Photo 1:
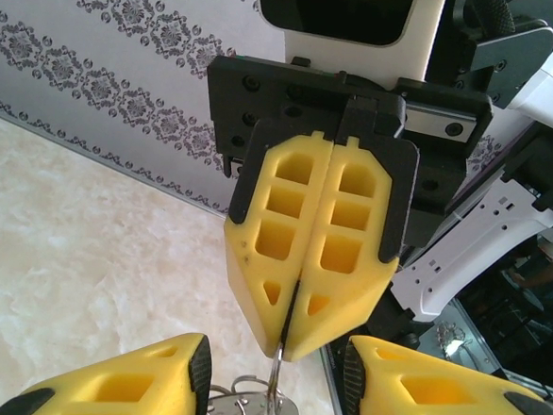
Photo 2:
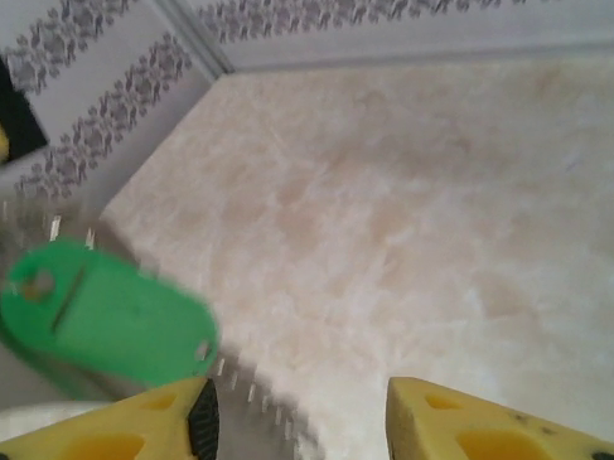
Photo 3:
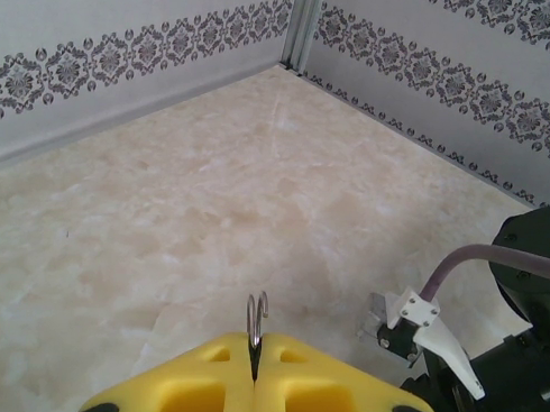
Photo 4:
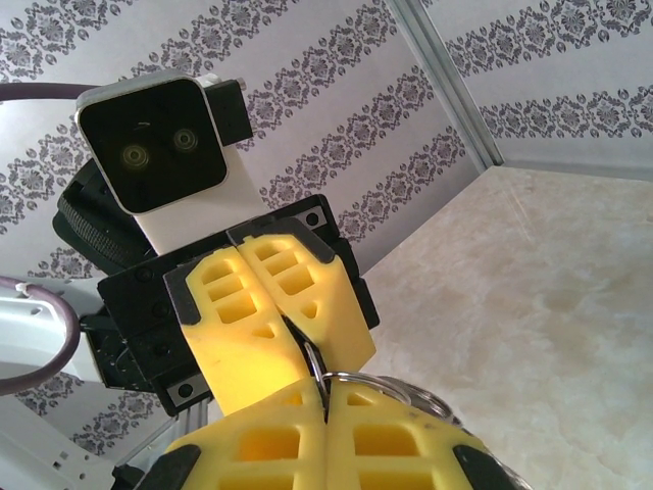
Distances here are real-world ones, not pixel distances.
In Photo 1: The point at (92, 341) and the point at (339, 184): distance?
Roughly 34.3 centimeters.
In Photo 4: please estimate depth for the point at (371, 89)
Roughly 72.6 centimeters.
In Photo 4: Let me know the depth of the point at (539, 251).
Roughly 51.5 centimeters.
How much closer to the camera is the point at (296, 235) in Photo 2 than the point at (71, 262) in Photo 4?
18.6 centimeters.
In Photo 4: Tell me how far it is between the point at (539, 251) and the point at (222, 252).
Roughly 48.8 centimeters.
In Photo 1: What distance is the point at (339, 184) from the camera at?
Roughly 11.2 centimeters.
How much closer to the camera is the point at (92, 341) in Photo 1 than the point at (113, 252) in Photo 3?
6.8 centimeters.
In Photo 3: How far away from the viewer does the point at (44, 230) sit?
Roughly 42.3 centimeters.
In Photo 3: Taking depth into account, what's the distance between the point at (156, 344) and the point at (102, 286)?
Roughly 7.6 centimeters.
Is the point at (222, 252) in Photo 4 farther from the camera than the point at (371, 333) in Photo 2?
No.
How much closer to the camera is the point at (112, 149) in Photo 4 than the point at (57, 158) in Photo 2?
59.8 centimeters.
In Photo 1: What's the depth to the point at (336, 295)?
Roughly 10.0 centimeters.
